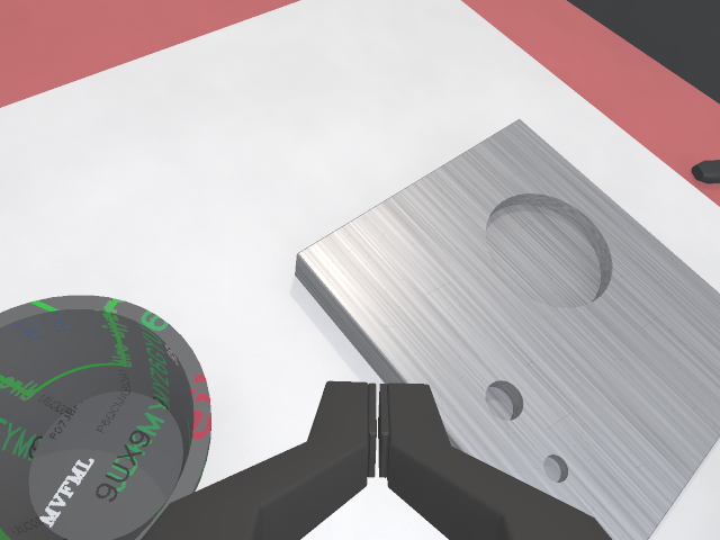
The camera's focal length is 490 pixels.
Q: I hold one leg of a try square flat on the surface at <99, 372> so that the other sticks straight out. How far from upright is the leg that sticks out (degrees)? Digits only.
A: 76
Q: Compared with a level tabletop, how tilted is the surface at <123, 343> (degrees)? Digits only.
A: 80
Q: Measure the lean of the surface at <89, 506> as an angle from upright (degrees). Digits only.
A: 90
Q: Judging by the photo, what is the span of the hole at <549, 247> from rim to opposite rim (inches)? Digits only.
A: 2
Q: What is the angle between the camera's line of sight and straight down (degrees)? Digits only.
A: 30
